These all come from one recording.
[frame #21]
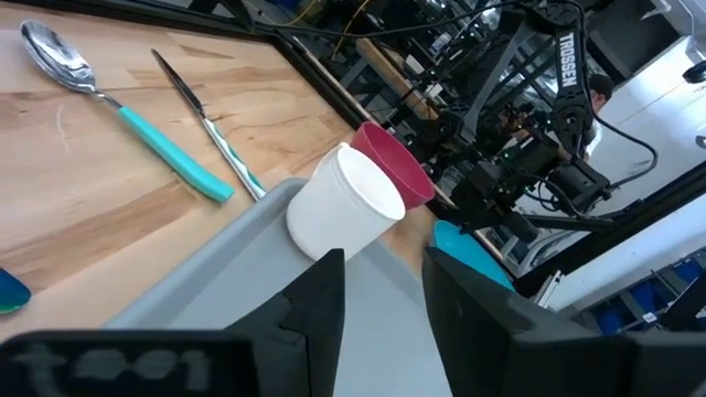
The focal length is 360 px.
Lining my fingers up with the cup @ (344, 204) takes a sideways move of 2.0 cm left.
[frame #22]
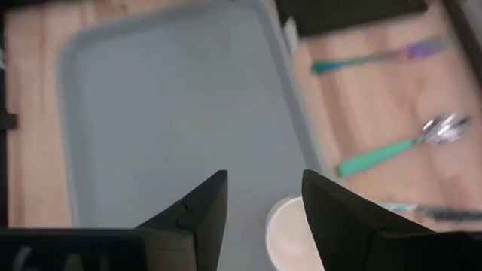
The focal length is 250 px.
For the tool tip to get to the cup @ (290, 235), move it 5.6 cm right, 19.0 cm down and 17.1 cm forward.
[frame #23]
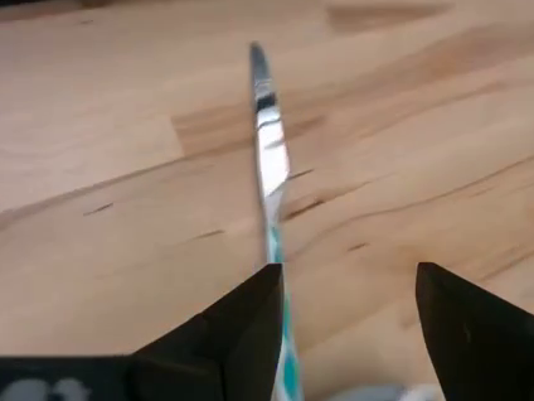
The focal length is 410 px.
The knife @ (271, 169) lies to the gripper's left.
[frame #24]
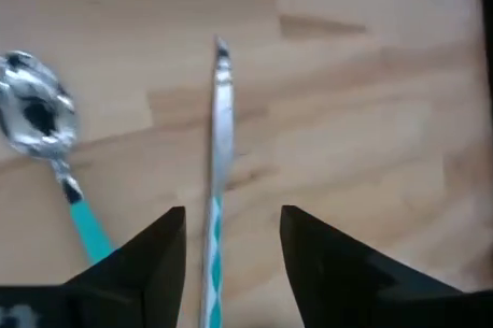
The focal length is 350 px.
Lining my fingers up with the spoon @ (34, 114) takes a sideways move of 9.7 cm left.
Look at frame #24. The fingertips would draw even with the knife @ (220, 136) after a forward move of 13.9 cm.
